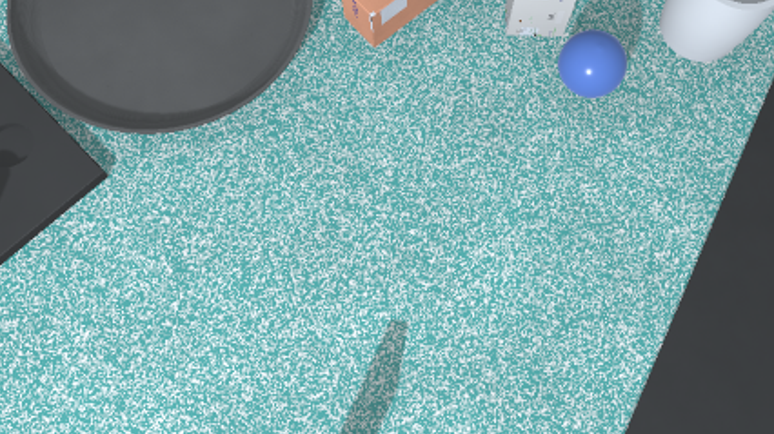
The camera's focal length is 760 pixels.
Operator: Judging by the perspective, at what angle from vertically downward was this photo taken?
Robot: about 16 degrees
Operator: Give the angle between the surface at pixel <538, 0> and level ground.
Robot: about 90 degrees
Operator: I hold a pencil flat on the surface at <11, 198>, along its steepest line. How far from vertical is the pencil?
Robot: about 90 degrees
